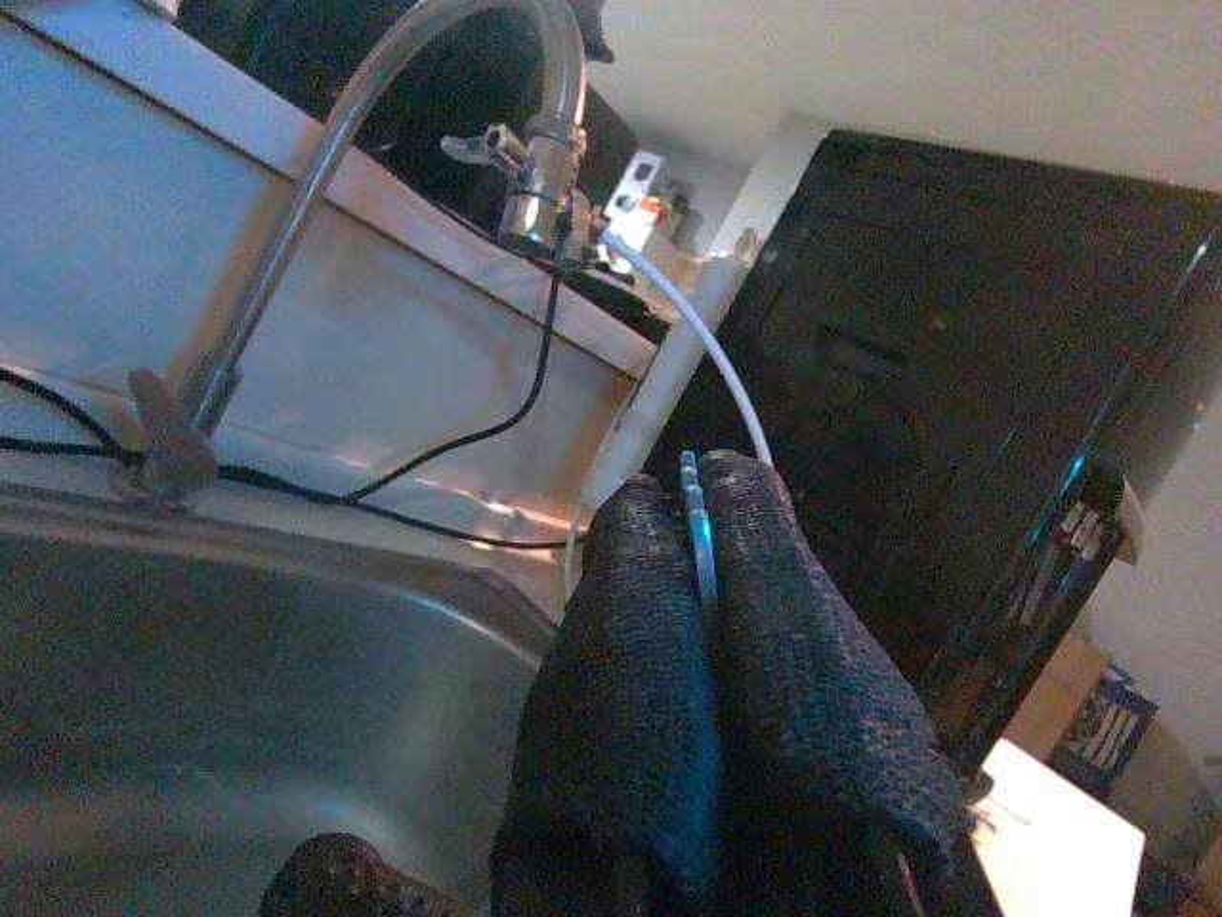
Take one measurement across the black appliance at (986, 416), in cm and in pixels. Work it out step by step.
Actual size ≈ 27.9 cm
Opposite edges: (753, 272), (1118, 499)
Size in the image = sqrt((1118 - 753)^2 + (499 - 272)^2) = 430 px
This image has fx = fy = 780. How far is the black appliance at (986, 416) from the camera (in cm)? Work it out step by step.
Depth = focal length * actual size / size in the image = 780 * 27.9 / 430 = 50.6 cm
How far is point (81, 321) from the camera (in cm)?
41.1
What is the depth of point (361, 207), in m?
0.450
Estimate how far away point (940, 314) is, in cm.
48.8
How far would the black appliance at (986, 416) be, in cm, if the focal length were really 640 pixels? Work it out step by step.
Depth = focal length * actual size / size in the image = 640 * 27.9 / 430 = 41.5 cm
